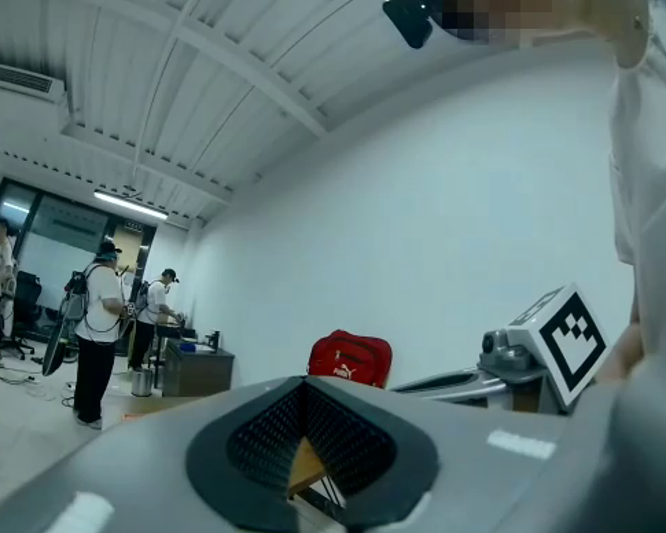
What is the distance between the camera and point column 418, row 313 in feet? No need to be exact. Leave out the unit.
3
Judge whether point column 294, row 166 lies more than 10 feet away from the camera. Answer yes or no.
no
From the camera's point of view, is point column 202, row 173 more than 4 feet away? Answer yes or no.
yes
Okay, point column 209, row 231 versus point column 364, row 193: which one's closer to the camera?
point column 364, row 193
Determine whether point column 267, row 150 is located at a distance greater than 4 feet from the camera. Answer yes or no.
yes
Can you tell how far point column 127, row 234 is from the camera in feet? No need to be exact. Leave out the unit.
9
